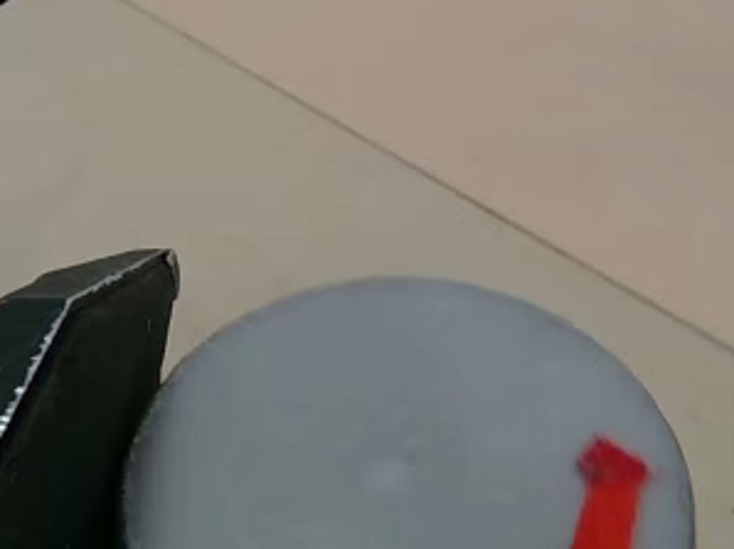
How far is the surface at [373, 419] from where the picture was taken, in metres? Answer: The surface at [373, 419] sits about 0.080 metres away.
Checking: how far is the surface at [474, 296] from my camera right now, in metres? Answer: Somewhere near 0.090 metres.
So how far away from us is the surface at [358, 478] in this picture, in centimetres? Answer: Looks like 7.6 centimetres.
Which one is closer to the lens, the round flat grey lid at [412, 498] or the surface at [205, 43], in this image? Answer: The round flat grey lid at [412, 498], it seems.
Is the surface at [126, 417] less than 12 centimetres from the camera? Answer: yep
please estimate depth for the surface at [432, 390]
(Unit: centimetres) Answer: Estimated at 8.2 centimetres.
